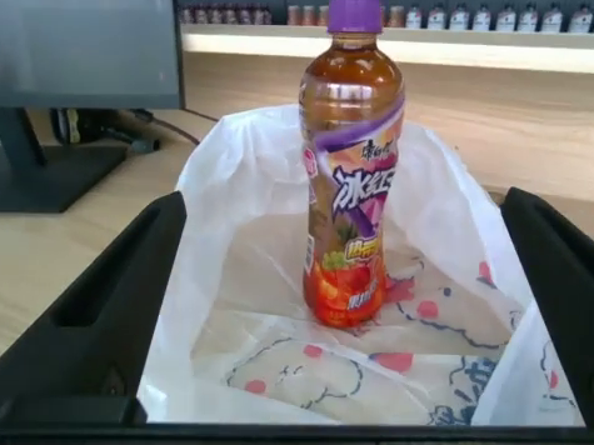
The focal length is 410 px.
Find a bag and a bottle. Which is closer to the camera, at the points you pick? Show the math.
Bag: at (448, 363), depth ≈ 27.5 cm
Bottle: at (350, 93), depth ≈ 23.1 cm
Comparison: 23.1 < 27.5
Closer: bottle
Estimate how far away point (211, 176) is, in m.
0.31
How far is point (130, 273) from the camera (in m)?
0.09
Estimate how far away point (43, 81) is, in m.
0.47
